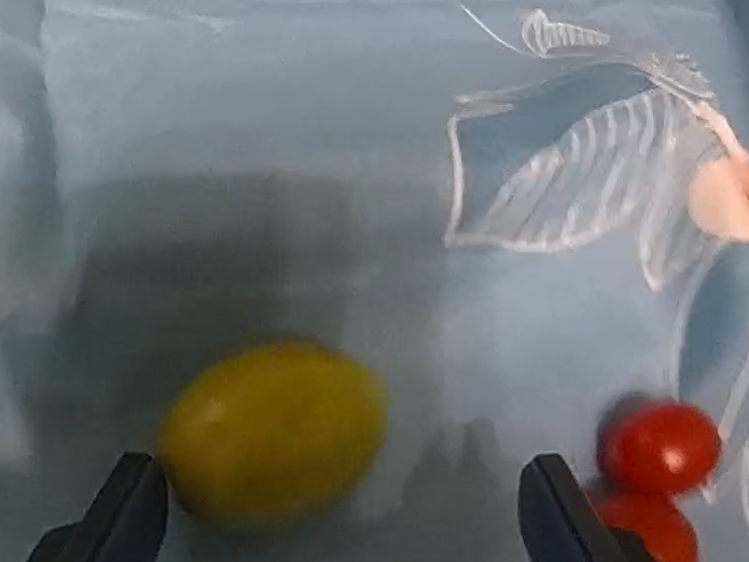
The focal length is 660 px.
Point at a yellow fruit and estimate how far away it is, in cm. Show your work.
Location: (276, 427)
Endpoints: (244, 351), (305, 513)
Apparent size = sqrt((305 - 244)^2 + (513 - 351)^2) = 173 px
True size: about 3.2 cm
Depth = focal length * true size / apparent size = 660 * 3.2 / 173 = 12.2 cm
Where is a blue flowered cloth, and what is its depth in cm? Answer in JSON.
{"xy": [25, 57], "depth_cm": 16.3}
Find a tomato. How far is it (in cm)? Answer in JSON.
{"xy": [665, 447], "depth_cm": 13.7}
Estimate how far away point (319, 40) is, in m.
0.200
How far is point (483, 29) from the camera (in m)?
0.227
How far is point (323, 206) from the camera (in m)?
0.142
